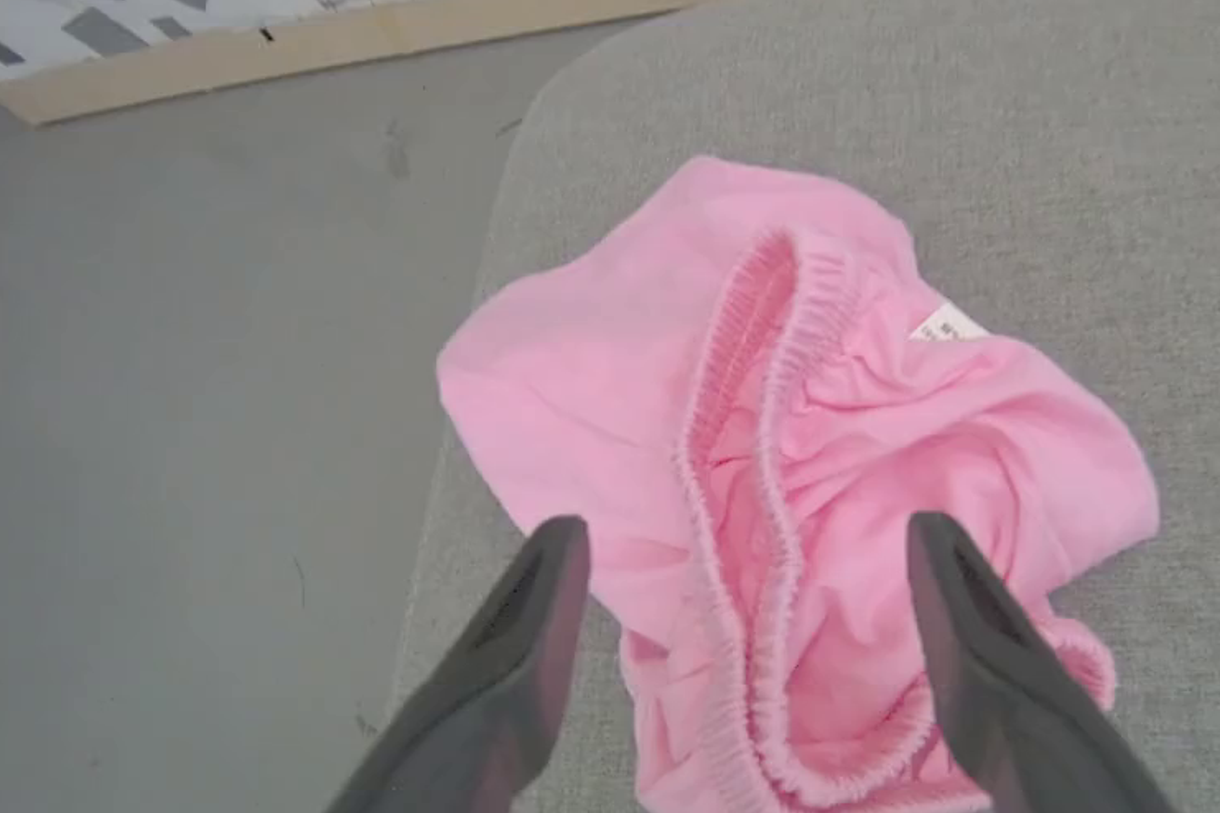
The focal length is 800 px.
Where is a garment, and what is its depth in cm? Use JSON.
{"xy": [588, 397], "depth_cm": 20.4}
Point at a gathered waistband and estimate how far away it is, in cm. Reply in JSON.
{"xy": [726, 417], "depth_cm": 17.7}
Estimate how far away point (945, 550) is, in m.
0.096
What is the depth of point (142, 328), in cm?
90.5
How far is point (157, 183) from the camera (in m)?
1.000
